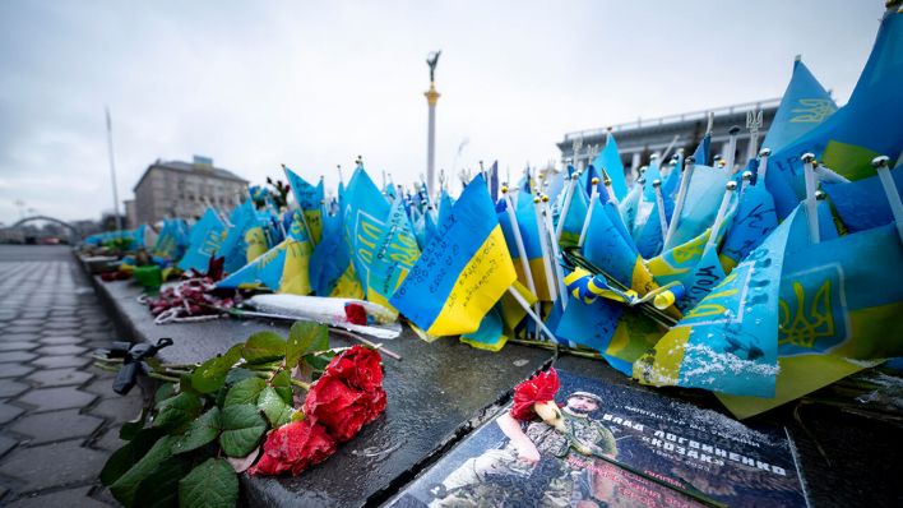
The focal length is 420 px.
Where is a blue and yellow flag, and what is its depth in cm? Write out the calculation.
Pixel: (727, 329)
Edge pixels: (682, 386), (804, 218)
Apparent size = √((804 - 682)² + (386 - 218)²) = 208 px
Physical size ≈ 20.4 cm
Distance = focal length · physical size / apparent size = 420 · 20.4 / 208 = 41.2 cm
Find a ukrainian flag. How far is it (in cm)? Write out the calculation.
Pixel: (459, 269)
Edge pixels: (430, 335), (485, 179)
Apparent size = √((485 - 430)² + (335 - 179)²) = 165 px
Physical size ≈ 24.2 cm
Distance = focal length · physical size / apparent size = 420 · 24.2 / 165 = 61.6 cm
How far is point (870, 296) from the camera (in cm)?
39.5
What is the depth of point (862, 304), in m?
0.399
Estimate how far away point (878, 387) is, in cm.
42.6
